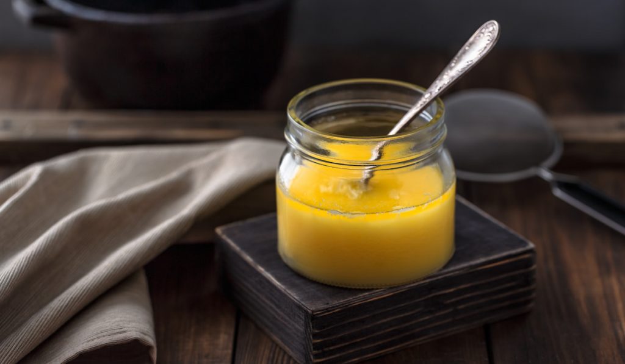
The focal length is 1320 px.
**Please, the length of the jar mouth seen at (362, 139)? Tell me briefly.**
around 7.0 cm

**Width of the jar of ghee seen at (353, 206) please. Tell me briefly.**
Approximately 7.9 cm.

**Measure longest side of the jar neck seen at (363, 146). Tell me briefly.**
Best guess, 7.1 cm.

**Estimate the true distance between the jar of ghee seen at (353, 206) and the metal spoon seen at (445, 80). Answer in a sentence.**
The distance is about 6.9 cm.

